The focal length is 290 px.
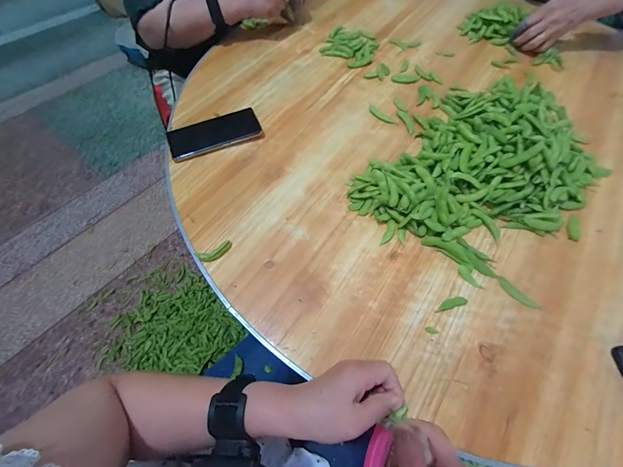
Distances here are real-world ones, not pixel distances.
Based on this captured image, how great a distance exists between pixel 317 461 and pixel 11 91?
2.04 meters

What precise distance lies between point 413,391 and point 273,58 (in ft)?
2.33

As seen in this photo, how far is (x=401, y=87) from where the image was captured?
0.63 metres

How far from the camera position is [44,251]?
3.782ft

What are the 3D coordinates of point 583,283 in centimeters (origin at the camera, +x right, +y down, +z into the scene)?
(38.1, 7.0, 41.0)

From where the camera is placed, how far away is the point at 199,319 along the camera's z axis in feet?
3.38

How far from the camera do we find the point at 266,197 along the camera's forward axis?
1.579 ft

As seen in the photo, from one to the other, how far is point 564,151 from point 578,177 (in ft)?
0.23

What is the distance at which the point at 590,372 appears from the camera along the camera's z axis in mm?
351

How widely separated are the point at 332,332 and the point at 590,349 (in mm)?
320

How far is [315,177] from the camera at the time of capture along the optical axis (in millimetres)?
501

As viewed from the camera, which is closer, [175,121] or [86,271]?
[175,121]

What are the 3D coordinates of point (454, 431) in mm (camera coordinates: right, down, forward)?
(156, 216, 320)

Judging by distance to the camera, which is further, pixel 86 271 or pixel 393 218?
pixel 86 271

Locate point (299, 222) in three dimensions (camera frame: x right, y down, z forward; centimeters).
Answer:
(-1.8, -1.7, 45.7)

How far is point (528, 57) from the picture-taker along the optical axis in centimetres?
70.4

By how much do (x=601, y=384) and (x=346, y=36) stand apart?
795 millimetres

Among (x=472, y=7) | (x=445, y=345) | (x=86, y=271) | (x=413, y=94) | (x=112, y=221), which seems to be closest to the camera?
(x=445, y=345)

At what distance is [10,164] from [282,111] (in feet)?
4.65

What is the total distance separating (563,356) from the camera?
0.36 meters

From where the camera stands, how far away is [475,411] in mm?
330

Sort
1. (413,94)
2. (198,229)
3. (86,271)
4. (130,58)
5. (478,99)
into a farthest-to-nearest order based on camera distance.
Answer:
(130,58) → (86,271) → (413,94) → (478,99) → (198,229)
